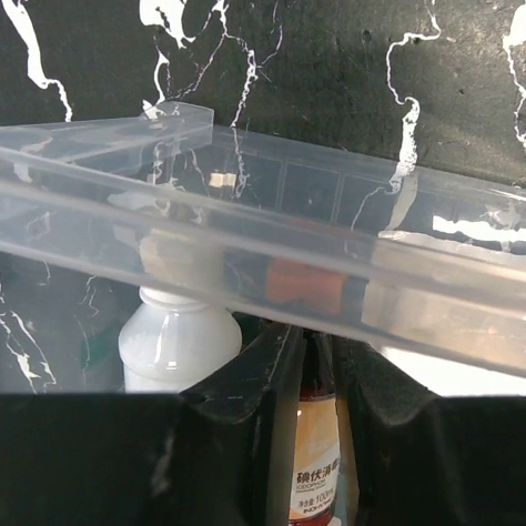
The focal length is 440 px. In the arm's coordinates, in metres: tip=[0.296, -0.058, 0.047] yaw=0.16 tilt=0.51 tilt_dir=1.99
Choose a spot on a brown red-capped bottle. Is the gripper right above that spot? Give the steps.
Brown red-capped bottle: at (315, 469)
Going straight down, the gripper lands at: (328, 284)
Error right in the image ≈ 0.002 m
Error up in the image ≈ -0.053 m
Image right, in the arm's axes = (cos(yaw), sin(yaw)) = (cos(0.16), sin(0.16)) = (0.987, 0.159)
Image up, in the arm's axes = (-sin(yaw), cos(yaw)) = (-0.159, 0.987)
Move = error right × image right + error up × image up = 0.002 × (0.987, 0.159) + (-0.053) × (-0.159, 0.987) = (0.010, -0.052) m
Goal = tip + move = (0.296, -0.058) + (0.010, -0.052) = (0.306, -0.110) m
Distance to move = √(0.010² + (-0.052)²) = 0.053 m
Lined up (within 0.02 m)? 0.053 ≥ 0.02, so no
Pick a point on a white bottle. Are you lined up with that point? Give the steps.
White bottle: at (178, 339)
Going straight down, the gripper lands at: (328, 284)
Error right in the image ≈ -0.049 m
Error up in the image ≈ -0.008 m
Image right, in the arm's axes = (cos(yaw), sin(yaw)) = (cos(0.16), sin(0.16)) = (0.987, 0.159)
Image up, in the arm's axes = (-sin(yaw), cos(yaw)) = (-0.159, 0.987)
Move = error right × image right + error up × image up = -0.049 × (0.987, 0.159) + (-0.008) × (-0.159, 0.987) = (-0.047, -0.016) m
Goal = tip + move = (0.296, -0.058) + (-0.047, -0.016) = (0.249, -0.074) m
Distance to move = √((-0.047)² + (-0.016)²) = 0.050 m
Lined up (within 0.02 m)? 0.050 ≥ 0.02, so no
